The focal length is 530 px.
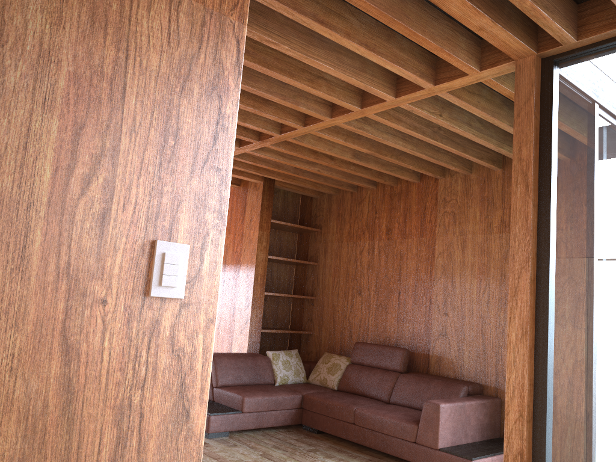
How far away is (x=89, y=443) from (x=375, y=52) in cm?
215

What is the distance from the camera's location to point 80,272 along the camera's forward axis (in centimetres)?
108

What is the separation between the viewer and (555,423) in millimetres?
2248

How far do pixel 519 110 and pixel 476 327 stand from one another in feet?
7.59

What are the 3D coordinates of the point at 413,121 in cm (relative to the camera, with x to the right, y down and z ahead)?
(67, -77, 367)

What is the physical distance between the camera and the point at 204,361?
1.25 m

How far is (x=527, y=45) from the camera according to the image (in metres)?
2.41

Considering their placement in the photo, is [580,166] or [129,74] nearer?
[129,74]

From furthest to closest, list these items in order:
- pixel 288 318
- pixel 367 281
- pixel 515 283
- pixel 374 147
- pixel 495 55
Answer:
pixel 288 318 > pixel 367 281 > pixel 374 147 > pixel 495 55 > pixel 515 283

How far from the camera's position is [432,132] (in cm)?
381

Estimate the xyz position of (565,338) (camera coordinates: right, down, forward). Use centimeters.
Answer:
(106, 44, 227)

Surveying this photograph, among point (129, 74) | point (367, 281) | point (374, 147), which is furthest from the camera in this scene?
point (367, 281)

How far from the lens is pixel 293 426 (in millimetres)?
4696

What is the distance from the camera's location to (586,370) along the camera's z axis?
2187 mm

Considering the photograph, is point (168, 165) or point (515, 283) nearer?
point (168, 165)

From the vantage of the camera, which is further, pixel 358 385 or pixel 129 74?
pixel 358 385

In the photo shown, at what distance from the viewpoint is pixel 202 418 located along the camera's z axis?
4.08 feet

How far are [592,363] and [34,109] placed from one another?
2.16 metres

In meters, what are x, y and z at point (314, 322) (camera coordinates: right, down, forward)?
(-0.02, 0.97, 5.86)

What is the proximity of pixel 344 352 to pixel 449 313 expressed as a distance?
1.33 m

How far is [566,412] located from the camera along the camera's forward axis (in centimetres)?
222

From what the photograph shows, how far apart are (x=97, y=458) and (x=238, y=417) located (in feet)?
10.8

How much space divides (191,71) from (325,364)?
4200 mm
